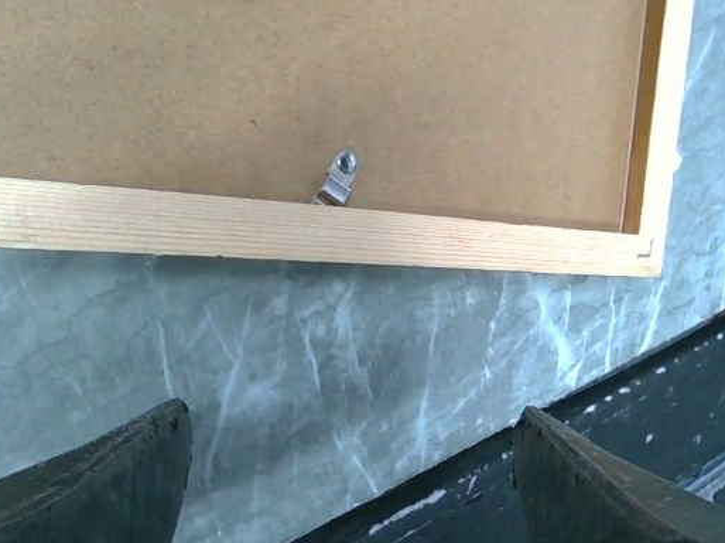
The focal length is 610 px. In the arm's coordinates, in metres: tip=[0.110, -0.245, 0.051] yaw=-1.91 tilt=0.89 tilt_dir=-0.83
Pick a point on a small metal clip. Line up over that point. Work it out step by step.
Small metal clip: pixel (342, 170)
Going straight down, the gripper lands at: (290, 385)
Error right in the image ≈ 0.010 m
Error up in the image ≈ 0.062 m
Image right, in the arm's axes = (cos(yaw), sin(yaw)) = (cos(-1.91), sin(-1.91)) = (-0.333, -0.943)
Image up, in the arm's axes = (-sin(yaw), cos(yaw)) = (0.943, -0.333)
Move = error right × image right + error up × image up = 0.010 × (-0.333, -0.943) + 0.062 × (0.943, -0.333) = (0.055, -0.030) m
Goal = tip + move = (0.110, -0.245) + (0.055, -0.030) = (0.165, -0.275) m
Distance to move = √(0.055² + (-0.030)²) = 0.063 m
Lined up before the move (within 0.02 m)? 0.063 ≥ 0.02, so no
